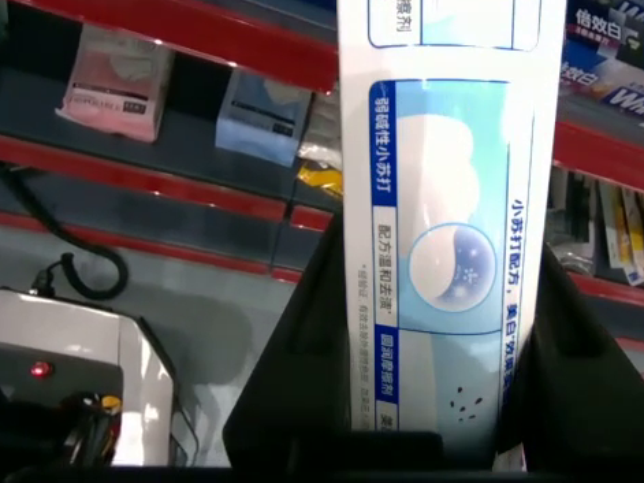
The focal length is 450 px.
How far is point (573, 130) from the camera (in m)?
0.356
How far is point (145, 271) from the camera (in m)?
1.065
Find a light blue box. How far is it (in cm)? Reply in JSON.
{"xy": [264, 108], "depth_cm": 65.9}
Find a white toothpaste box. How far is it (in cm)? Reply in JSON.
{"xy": [450, 52], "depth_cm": 6.9}
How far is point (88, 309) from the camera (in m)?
0.836
